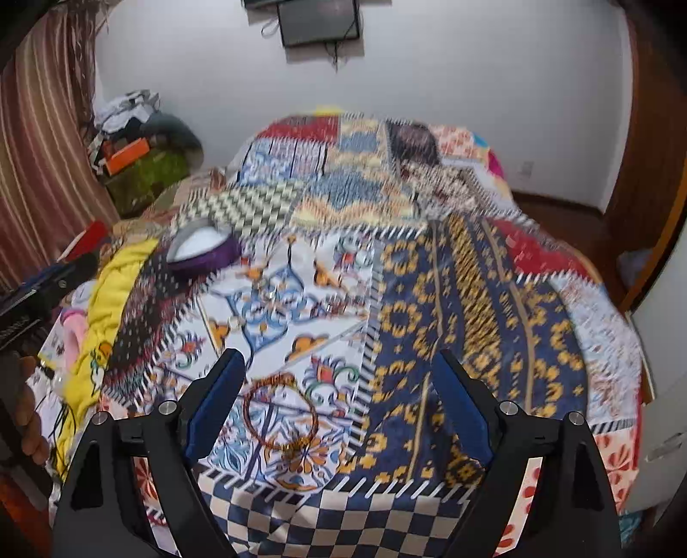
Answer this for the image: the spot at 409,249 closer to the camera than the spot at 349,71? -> yes
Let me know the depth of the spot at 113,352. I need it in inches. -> about 9.4 inches
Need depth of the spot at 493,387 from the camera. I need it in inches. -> about 5.2 inches
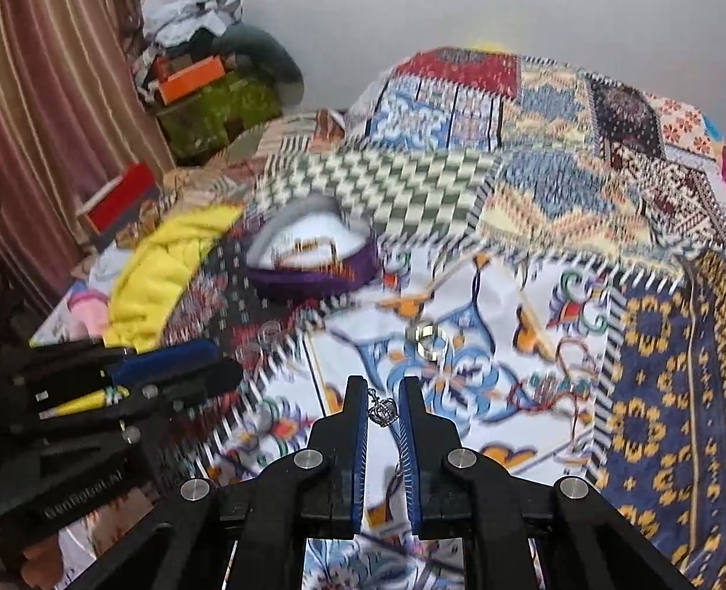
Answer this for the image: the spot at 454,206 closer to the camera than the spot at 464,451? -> no
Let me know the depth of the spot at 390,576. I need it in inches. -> about 5.1 inches
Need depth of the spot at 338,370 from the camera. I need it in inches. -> about 8.6 inches
